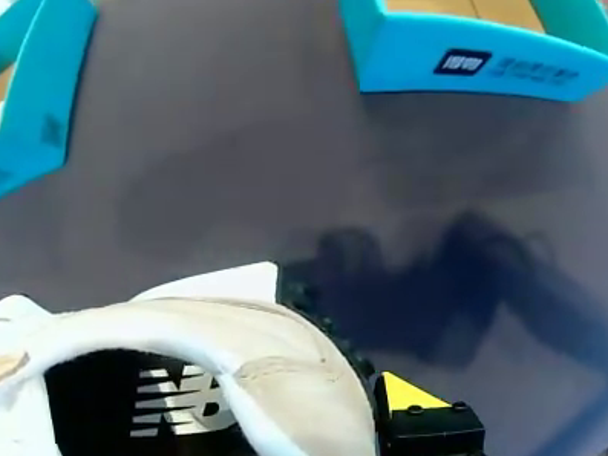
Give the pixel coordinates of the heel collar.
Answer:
[291, 400]

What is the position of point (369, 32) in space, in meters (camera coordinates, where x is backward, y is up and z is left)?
(-0.265, 0.189, -0.054)

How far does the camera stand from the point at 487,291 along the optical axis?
0.330m

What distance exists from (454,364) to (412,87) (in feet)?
1.106

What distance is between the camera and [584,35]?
285 mm

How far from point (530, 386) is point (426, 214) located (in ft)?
0.920

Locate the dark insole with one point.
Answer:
(156, 415)

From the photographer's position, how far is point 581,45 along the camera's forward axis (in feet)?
0.980

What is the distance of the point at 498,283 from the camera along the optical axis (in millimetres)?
330

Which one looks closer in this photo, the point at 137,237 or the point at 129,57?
the point at 137,237

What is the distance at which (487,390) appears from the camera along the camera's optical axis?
0.316 m

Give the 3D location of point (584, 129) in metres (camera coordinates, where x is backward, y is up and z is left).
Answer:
(-0.350, 0.174, -0.430)

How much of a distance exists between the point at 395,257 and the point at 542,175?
0.800 feet

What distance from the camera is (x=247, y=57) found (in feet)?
1.201

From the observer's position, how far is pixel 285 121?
1.165ft

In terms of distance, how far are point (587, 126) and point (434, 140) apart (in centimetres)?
30.1

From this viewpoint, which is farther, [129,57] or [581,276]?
[129,57]

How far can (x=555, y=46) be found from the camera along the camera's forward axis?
0.739ft
